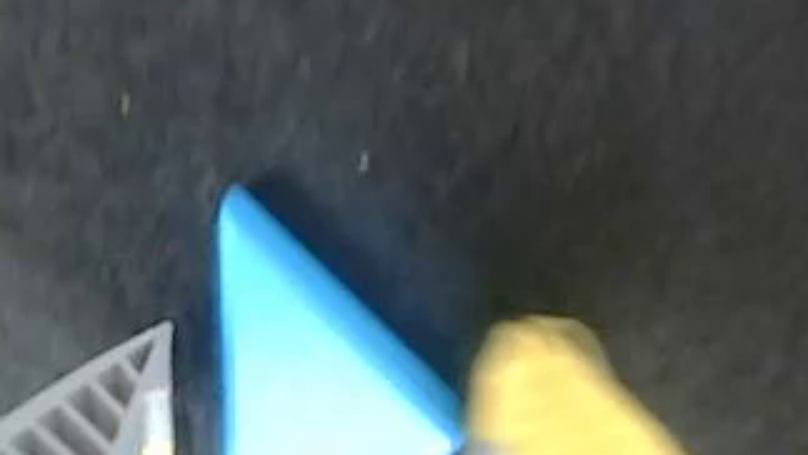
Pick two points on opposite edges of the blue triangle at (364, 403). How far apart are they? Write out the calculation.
True size: about 2.2 cm
Edge pixels: (218, 403), (459, 403)
Apparent size = 459 - 218 = 241 px
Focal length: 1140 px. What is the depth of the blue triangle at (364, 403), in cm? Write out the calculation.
Depth = focal length * true size / apparent size = 1140 * 2.2 / 241 = 10.4 cm
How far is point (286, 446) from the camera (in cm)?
10.6
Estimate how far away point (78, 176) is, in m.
0.099
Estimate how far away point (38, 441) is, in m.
0.101
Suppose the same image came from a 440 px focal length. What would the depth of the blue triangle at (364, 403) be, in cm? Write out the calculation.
Depth = focal length * true size / apparent size = 440 * 2.2 / 241 = 4.0 cm
